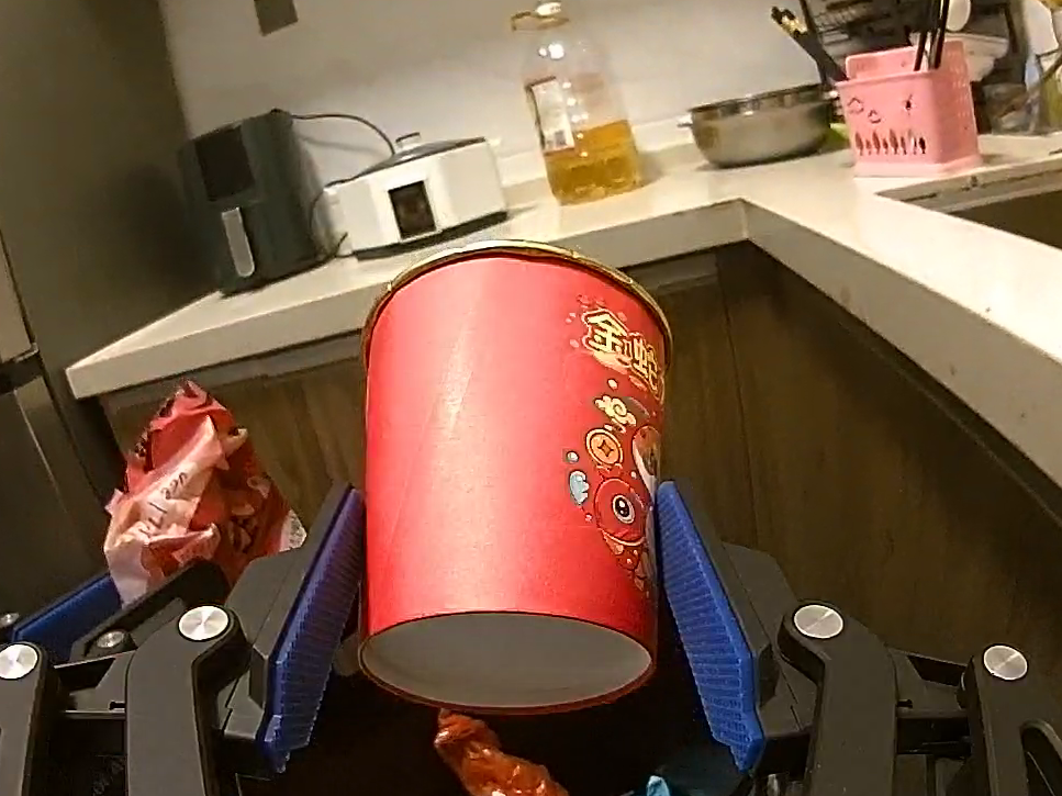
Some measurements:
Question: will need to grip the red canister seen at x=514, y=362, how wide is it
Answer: Close to 0.053 meters.

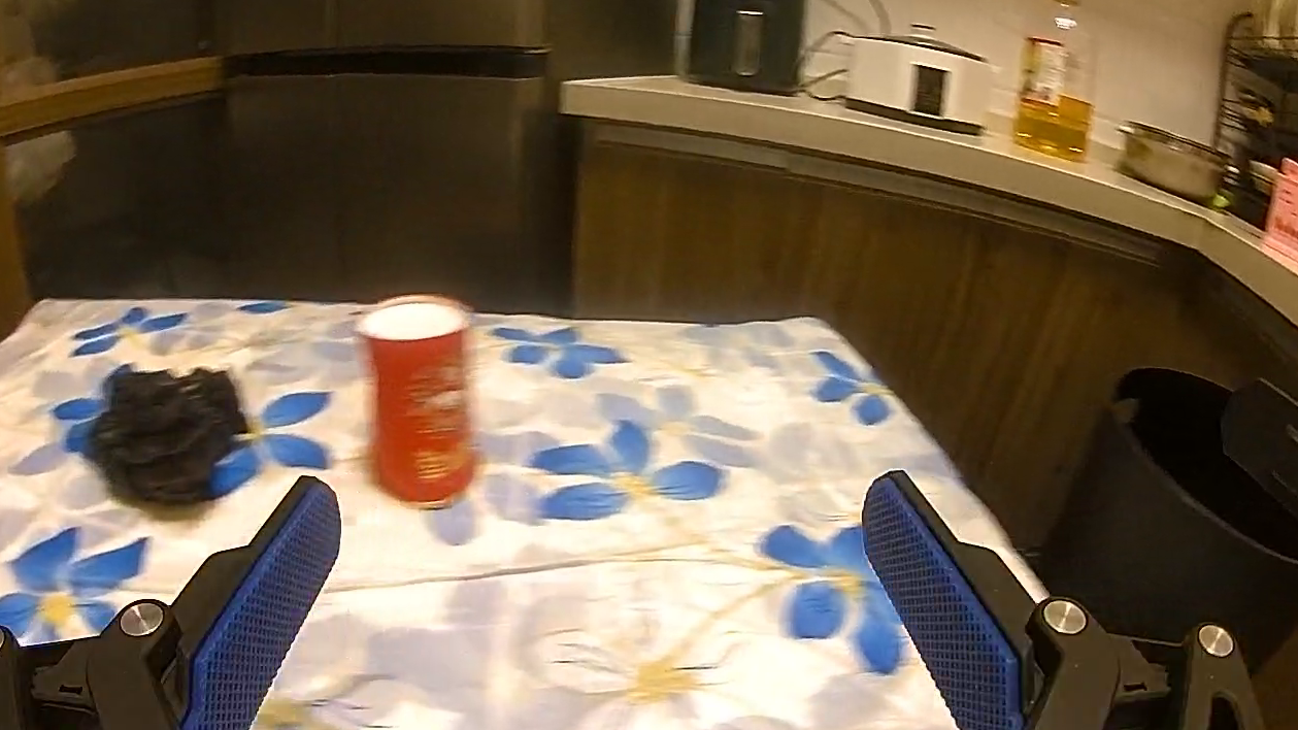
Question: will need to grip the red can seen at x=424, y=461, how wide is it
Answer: Close to 0.045 meters.

